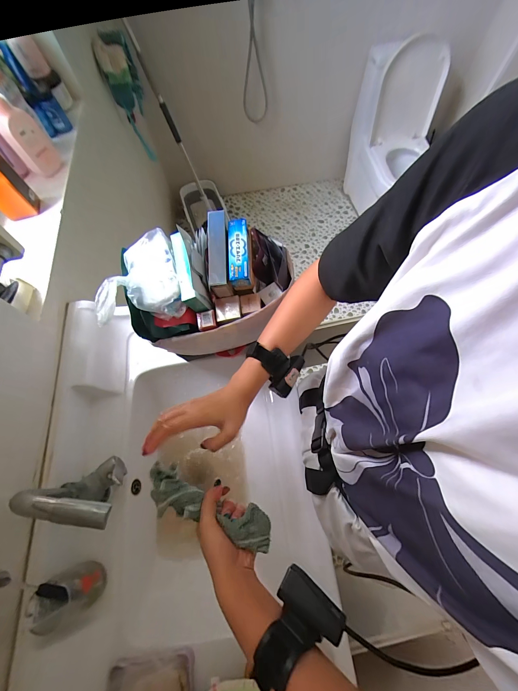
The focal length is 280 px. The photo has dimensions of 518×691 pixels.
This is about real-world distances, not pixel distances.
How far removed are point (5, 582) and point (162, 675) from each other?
25.8 centimetres

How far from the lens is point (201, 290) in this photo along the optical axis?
0.428m

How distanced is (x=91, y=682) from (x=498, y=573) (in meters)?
0.610

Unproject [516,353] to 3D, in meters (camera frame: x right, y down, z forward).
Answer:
(0.146, 0.005, 0.158)

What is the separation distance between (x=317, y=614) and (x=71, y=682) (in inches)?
16.91

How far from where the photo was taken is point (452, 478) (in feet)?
0.609

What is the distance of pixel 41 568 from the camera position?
0.444 metres

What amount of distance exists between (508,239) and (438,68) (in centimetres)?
186.9

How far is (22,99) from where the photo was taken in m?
0.685

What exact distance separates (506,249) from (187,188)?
191.9cm

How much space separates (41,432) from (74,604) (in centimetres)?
27.1

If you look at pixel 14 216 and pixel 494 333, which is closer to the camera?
pixel 494 333

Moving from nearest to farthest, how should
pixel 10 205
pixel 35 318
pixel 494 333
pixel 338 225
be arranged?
1. pixel 494 333
2. pixel 35 318
3. pixel 10 205
4. pixel 338 225

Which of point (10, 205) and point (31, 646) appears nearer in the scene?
point (31, 646)

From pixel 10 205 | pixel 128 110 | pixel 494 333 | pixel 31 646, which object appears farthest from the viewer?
pixel 128 110

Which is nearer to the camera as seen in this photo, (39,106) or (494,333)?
(494,333)

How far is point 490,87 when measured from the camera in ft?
4.595

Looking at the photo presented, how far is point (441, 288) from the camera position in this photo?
195 millimetres

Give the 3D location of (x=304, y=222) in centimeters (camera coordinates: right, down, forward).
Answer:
(31.9, -85.7, 194.0)

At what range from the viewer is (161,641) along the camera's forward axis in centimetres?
44.6

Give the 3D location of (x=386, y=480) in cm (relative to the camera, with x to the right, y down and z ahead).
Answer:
(10.9, 11.6, 23.7)

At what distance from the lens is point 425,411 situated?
20.7 cm

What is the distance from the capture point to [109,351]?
623 millimetres
